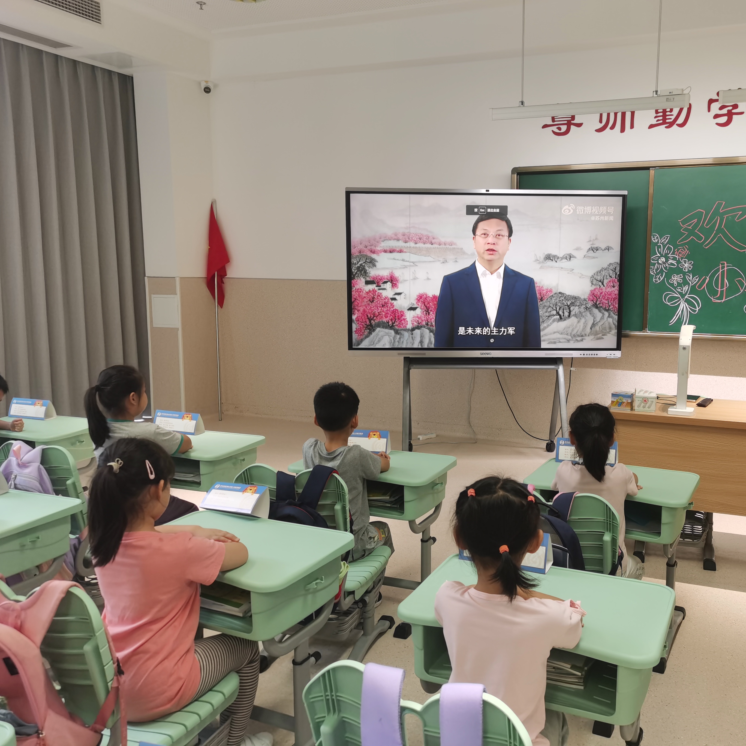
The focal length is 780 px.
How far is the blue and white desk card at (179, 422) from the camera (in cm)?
376.8
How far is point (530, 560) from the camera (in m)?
2.115
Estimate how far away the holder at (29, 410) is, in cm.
411.8
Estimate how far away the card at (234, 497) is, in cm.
252.1
